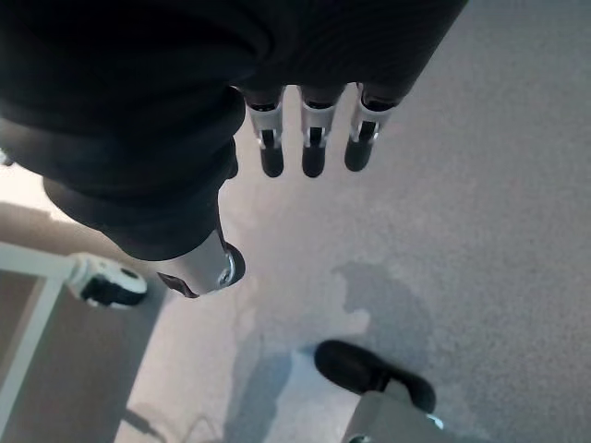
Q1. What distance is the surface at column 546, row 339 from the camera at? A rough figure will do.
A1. 42 cm

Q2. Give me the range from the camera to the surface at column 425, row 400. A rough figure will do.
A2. 44 cm

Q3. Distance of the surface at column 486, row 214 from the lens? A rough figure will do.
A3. 49 cm

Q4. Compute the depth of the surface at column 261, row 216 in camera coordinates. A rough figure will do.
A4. 61 cm

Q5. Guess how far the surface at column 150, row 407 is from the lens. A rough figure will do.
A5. 56 cm

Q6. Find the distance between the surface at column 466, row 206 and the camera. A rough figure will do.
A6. 50 cm

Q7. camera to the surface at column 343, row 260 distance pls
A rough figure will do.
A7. 53 cm

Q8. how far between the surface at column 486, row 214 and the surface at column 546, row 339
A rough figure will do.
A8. 20 cm

